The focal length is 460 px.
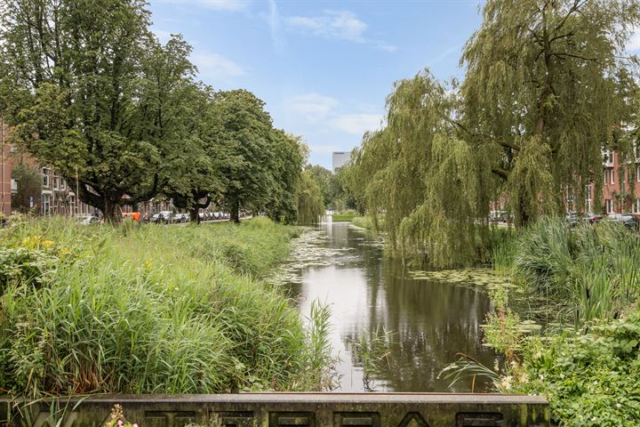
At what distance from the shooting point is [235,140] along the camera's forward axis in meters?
25.4

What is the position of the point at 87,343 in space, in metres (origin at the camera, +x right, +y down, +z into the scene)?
(-1.91, 1.07, 3.82)

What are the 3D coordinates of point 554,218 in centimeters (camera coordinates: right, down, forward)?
(613, 13, 1216)

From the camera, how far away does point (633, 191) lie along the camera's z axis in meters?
15.2

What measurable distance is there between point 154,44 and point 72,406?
18.2 meters

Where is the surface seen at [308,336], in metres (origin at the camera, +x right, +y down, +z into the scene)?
(-0.17, 1.73, 6.54)

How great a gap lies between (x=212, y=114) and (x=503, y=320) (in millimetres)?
19282

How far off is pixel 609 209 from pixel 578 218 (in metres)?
38.3

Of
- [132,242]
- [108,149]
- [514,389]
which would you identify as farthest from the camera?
[108,149]

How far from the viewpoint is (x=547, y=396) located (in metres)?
3.70

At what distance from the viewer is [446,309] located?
10.2 metres

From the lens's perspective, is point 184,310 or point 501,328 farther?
point 501,328

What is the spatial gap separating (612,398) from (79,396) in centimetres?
399

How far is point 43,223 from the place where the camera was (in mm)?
7758

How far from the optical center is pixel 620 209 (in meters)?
16.4

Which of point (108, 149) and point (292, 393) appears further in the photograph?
point (108, 149)

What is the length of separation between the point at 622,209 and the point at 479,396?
51.4 ft

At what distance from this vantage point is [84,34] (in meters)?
16.6

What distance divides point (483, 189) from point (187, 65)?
1261cm

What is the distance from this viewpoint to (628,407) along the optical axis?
3357 mm

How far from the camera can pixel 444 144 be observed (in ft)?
46.3

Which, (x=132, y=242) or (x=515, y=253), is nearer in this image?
(x=132, y=242)

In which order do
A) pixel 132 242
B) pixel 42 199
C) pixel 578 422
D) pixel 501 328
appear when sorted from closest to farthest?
pixel 578 422
pixel 501 328
pixel 132 242
pixel 42 199
